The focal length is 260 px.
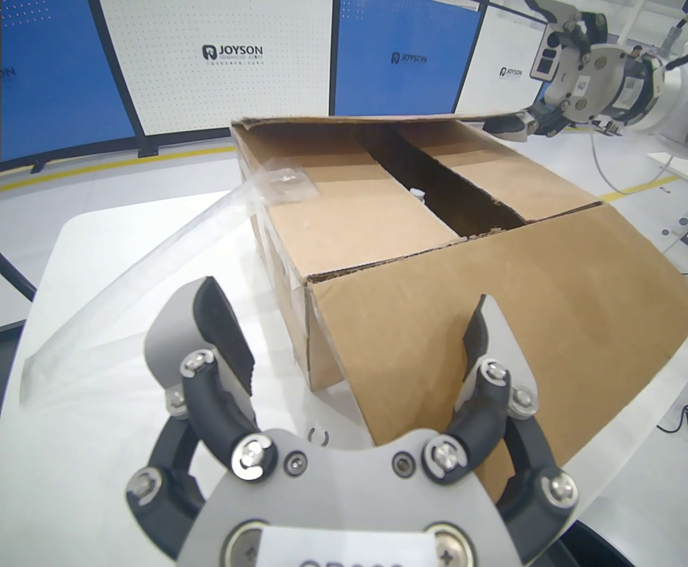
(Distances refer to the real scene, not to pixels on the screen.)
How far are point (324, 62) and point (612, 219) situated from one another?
8.186 feet

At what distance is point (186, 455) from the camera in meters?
0.073

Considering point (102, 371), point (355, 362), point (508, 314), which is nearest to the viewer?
point (355, 362)

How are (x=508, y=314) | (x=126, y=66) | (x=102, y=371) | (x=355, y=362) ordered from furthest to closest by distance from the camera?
(x=126, y=66)
(x=102, y=371)
(x=508, y=314)
(x=355, y=362)

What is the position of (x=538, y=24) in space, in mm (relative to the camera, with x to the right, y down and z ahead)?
(1980, -2762, 2399)

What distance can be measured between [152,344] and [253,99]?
2.440 meters

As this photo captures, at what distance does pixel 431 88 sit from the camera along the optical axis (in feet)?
8.218

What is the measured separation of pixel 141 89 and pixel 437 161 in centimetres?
231.7

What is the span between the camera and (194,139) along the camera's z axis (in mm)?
1925

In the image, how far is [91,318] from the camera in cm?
27.5

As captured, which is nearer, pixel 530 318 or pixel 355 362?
pixel 355 362

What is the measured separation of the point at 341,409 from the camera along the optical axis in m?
0.240

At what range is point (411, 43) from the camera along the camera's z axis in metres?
2.119

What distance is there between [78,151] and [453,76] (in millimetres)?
3292

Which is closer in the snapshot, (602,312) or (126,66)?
(602,312)

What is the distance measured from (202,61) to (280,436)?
2.410m

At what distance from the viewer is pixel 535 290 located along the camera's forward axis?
0.461 feet

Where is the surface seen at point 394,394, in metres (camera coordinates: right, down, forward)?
(0.018, 0.046, 0.105)

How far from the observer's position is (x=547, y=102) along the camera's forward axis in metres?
0.266

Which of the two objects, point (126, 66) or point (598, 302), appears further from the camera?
point (126, 66)

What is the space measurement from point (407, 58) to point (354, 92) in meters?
0.571

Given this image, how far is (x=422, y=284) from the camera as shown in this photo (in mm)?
130

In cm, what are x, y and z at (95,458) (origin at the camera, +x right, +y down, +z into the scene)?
(-21.4, 14.6, 19.5)
